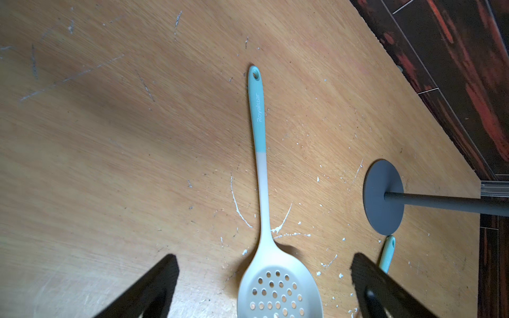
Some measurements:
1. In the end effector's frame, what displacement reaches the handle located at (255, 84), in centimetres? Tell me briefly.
0.7 centimeters to the left, 6.7 centimeters up and 18.5 centimeters forward in the gripper frame.
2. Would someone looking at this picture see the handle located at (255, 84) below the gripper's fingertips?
No.
